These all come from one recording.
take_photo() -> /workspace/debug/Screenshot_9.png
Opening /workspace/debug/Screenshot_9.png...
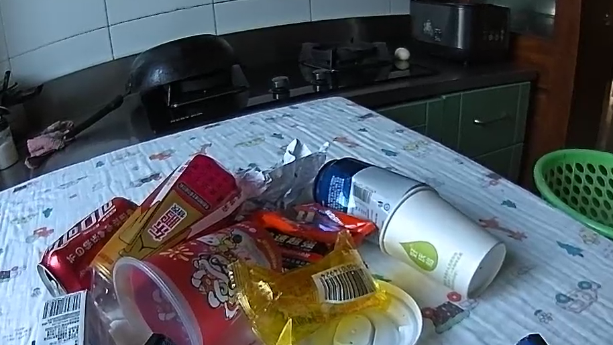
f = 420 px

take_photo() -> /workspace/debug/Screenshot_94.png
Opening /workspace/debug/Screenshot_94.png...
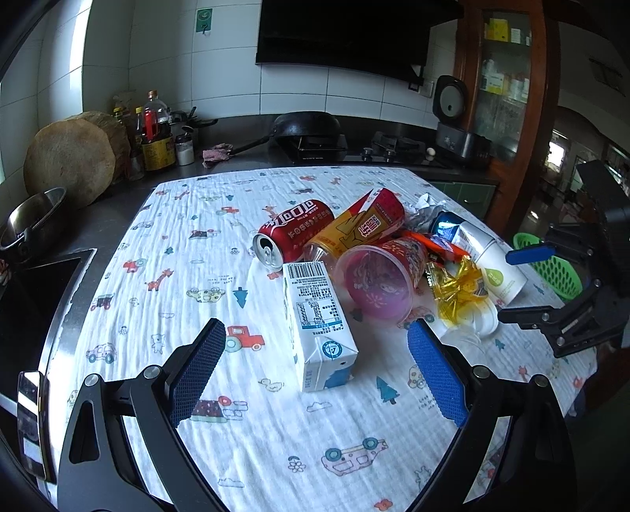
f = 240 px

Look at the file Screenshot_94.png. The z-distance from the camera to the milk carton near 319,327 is eighteen centimetres.
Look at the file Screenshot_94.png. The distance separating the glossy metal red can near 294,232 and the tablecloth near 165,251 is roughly twenty-two centimetres.
